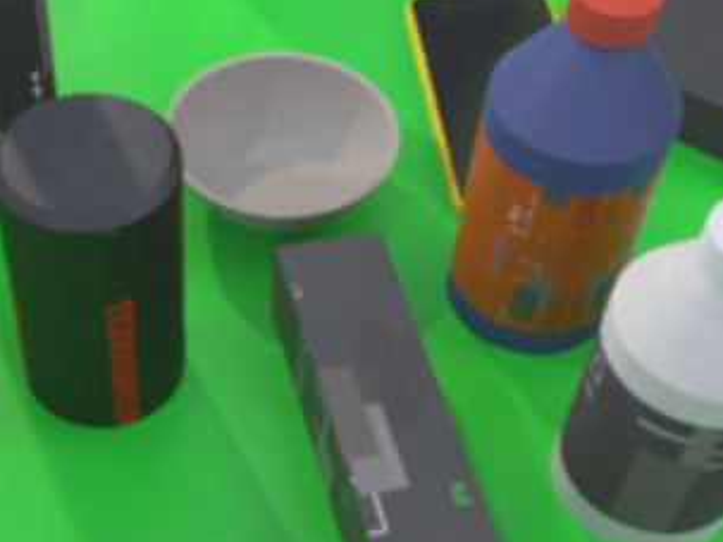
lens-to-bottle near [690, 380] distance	44.5 centimetres
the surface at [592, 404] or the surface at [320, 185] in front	the surface at [592, 404]
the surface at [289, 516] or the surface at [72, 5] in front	the surface at [289, 516]
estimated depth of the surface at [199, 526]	50.5 centimetres
